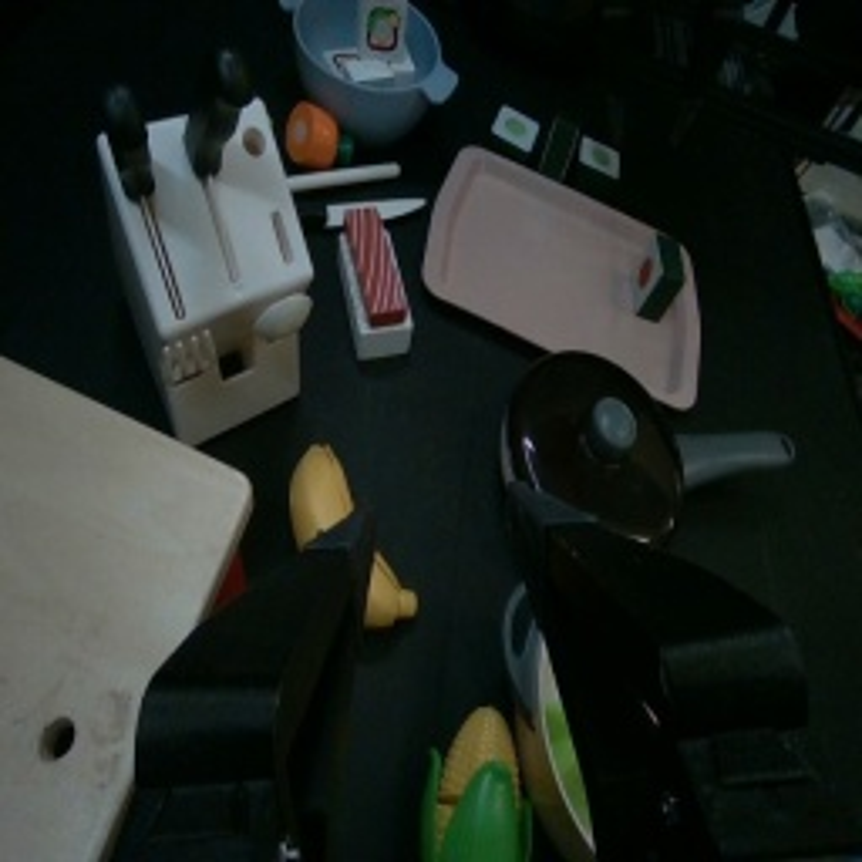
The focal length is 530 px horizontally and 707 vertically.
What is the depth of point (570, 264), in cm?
44.4
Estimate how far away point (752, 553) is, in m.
0.37
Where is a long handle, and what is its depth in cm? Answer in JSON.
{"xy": [739, 456], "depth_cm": 34.4}
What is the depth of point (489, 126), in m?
0.50
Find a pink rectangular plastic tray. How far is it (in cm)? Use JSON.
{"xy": [557, 281], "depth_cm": 43.3}
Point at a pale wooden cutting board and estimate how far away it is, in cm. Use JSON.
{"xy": [89, 557], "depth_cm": 18.2}
